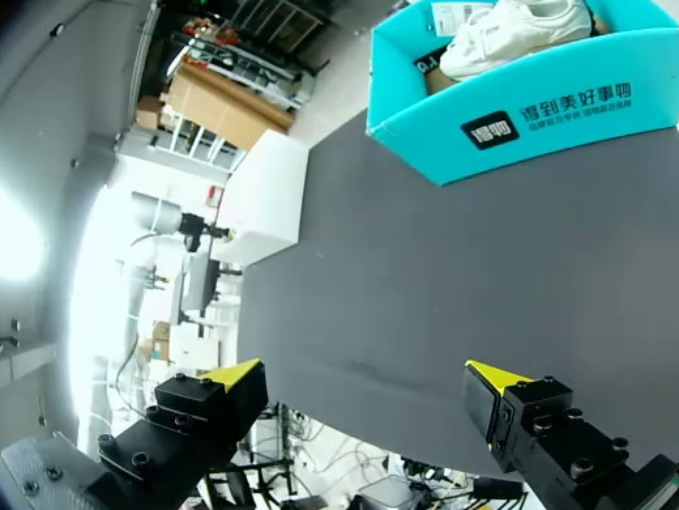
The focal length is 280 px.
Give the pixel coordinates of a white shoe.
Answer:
(508, 25)

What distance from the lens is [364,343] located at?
443mm

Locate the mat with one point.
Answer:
(495,273)

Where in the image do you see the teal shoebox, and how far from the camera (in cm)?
(534, 103), 19.7 cm

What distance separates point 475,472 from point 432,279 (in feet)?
0.917

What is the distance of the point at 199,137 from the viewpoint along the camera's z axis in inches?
153.94

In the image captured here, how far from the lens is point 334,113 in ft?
7.932

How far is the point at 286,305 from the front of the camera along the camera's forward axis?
677 millimetres

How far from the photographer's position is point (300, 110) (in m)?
3.178

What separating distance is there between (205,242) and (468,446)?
1.895 meters

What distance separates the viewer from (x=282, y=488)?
5.723 ft

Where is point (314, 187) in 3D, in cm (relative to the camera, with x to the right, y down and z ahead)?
(-6.7, -17.4, 70.0)

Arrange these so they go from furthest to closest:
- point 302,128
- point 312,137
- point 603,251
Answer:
point 302,128, point 312,137, point 603,251

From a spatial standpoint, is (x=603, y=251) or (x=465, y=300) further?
(x=465, y=300)

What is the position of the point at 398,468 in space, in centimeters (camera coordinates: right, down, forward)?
(24.1, 95.0, 94.0)

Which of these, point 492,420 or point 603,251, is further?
point 603,251

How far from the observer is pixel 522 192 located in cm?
28.7

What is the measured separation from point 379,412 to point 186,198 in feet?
16.552

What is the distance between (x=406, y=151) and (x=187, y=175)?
5.160 meters

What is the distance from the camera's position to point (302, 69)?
3.134m
